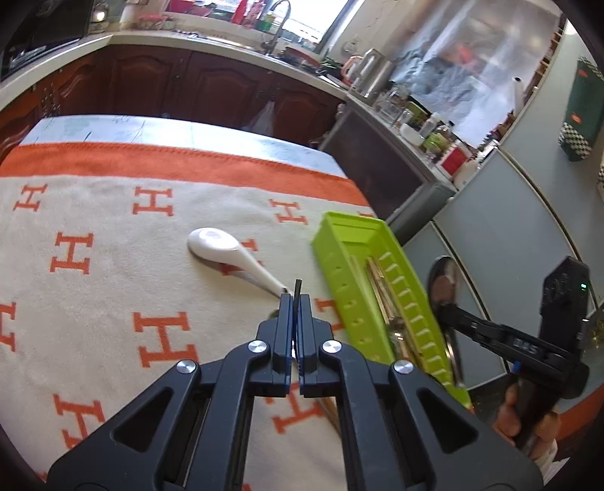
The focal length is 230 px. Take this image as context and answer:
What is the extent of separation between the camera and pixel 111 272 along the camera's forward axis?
0.496 ft

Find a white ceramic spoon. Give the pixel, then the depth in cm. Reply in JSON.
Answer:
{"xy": [230, 257], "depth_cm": 20.6}

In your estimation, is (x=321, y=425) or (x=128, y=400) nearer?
(x=128, y=400)

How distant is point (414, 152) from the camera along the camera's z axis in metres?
0.68

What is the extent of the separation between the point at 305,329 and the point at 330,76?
145.1 centimetres

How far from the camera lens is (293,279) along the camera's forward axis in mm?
245

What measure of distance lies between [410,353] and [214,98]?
1013mm

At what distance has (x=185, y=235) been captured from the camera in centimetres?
21.5

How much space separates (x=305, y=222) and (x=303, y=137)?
0.92m

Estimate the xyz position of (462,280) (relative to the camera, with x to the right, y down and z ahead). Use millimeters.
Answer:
(487, 125, 545)

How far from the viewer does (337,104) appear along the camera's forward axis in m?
0.99

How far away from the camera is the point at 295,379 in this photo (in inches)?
6.80

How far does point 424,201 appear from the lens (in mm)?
670

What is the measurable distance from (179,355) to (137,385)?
0.146 ft

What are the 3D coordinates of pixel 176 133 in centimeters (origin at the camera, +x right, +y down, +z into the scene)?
(-19.7, -17.2, 32.0)

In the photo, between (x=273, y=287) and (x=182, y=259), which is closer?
(x=182, y=259)

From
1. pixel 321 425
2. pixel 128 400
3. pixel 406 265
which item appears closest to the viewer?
pixel 128 400

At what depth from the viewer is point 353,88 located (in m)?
1.02
